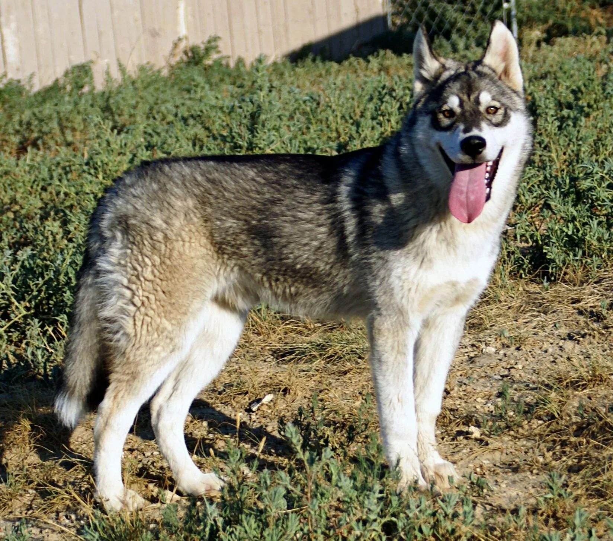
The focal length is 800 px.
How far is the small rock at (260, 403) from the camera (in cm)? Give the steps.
Edge pixels: (246, 411), (272, 394)
True size ≈ 17.1 cm
Size in the image = √((272 − 246)² + (411 − 394)²) = 31 px
Depth = focal length × true size ÷ size in the image = 800 × 17.1 ÷ 31 = 441.3 cm
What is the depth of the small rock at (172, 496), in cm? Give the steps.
Edge pixels: (161, 492), (180, 499)
True size ≈ 9.1 cm
Size in the image = √((180 − 161)² + (499 − 492)²) = 20 px
Depth = focal length × true size ÷ size in the image = 800 × 9.1 ÷ 20 = 364.0 cm
